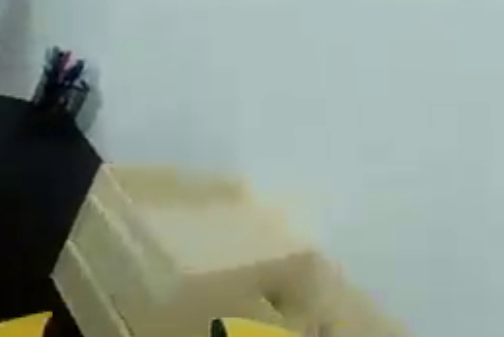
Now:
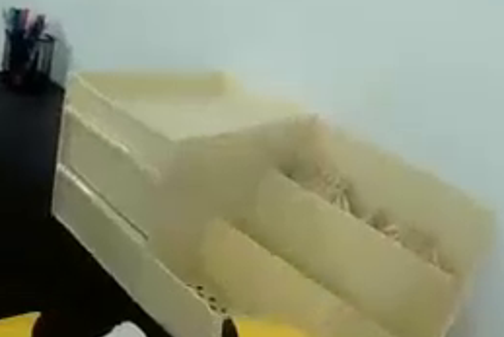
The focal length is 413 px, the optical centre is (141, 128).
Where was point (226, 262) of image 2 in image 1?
out of view
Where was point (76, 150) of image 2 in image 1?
[88, 233]
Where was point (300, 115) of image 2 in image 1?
[301, 249]
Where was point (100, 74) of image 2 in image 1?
[125, 170]
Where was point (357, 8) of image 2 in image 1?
[382, 163]
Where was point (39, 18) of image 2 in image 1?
[79, 63]
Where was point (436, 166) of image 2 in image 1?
[408, 325]
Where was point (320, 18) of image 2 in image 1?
[346, 161]
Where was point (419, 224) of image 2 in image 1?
out of view
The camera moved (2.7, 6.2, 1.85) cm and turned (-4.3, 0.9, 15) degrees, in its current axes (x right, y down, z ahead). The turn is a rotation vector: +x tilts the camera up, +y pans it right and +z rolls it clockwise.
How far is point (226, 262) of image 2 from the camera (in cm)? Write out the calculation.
Match in image 1: out of view, so can't triangulate
Depth ≈ 32.1 cm
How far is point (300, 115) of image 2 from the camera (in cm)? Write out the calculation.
Match in image 1: (301, 249)
Lens distortion: too large to triangulate
Depth ≈ 38.1 cm
